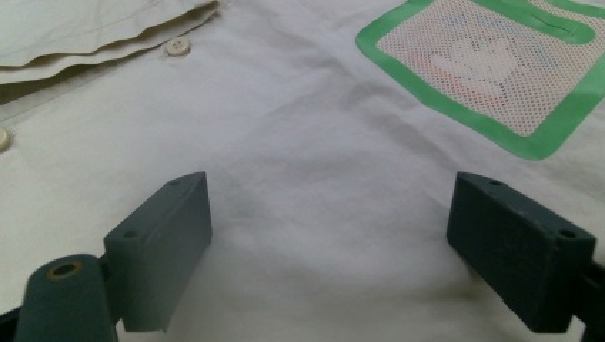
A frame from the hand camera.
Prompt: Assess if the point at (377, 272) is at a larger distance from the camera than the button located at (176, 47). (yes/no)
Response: No.

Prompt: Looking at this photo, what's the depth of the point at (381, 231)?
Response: 0.099 m.

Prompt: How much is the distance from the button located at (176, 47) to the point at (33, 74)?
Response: 0.056 m.

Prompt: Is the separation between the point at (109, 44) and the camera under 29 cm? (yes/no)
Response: Yes.

